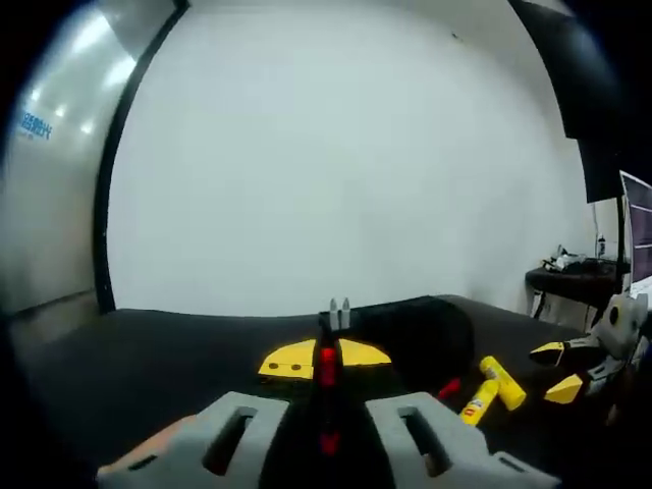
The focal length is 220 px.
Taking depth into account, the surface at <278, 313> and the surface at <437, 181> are 67.1 centimeters apart.
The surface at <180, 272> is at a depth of 50.9 centimeters.
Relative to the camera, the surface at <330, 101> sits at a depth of 57.9 centimeters.
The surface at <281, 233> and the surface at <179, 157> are 40.1 centimeters apart.
